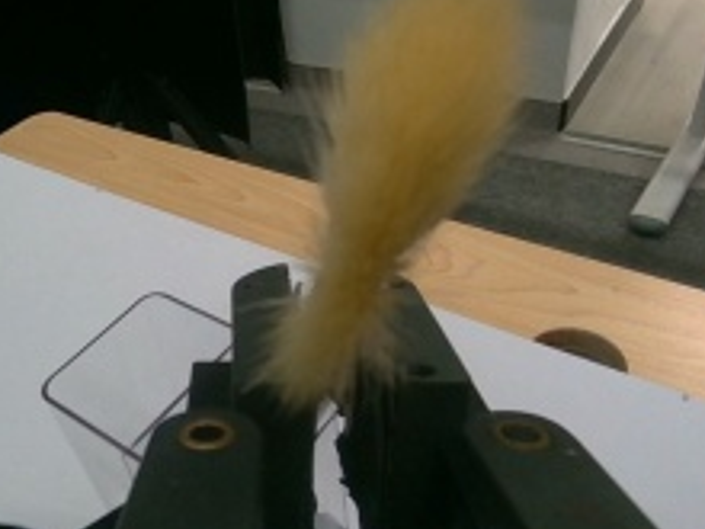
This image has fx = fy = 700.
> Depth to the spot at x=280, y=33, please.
197.8 cm
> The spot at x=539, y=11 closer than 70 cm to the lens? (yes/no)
no
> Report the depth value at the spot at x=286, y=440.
8.1 cm
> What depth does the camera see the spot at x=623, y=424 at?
33.0 cm
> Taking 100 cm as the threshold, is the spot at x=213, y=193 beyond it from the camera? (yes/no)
no
